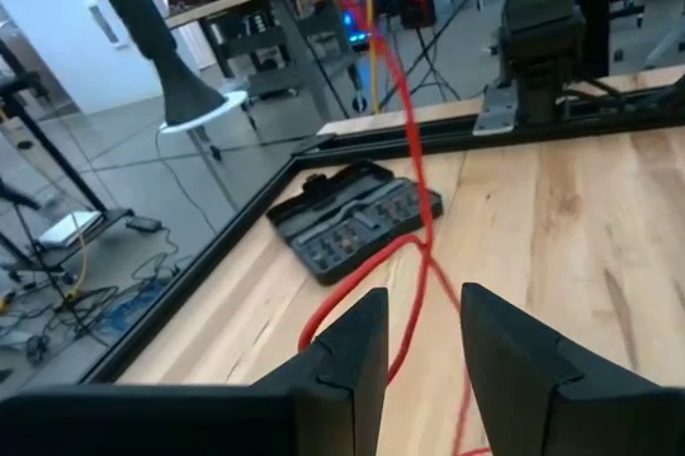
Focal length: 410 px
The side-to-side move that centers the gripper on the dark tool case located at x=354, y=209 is 54 mm to the left.
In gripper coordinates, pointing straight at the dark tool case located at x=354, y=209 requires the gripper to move down.
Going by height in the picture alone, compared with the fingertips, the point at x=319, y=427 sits lower.
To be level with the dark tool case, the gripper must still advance 346 mm.
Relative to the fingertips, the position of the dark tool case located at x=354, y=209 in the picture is higher.
